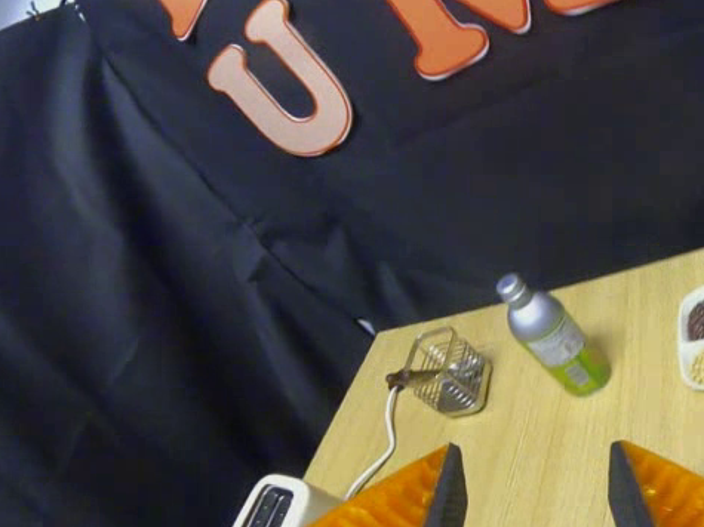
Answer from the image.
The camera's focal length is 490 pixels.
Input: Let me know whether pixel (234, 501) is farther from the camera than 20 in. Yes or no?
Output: yes
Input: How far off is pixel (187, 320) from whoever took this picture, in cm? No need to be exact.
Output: The depth is 110 cm.
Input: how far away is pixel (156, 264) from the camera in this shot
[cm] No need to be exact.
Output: Looks like 109 cm.
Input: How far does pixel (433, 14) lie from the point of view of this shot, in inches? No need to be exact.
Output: Roughly 20 in from the viewpoint.
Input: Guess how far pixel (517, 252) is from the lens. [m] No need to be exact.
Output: Roughly 0.75 m from the viewpoint.
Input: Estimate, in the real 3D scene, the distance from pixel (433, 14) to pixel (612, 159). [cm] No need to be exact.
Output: ~31 cm
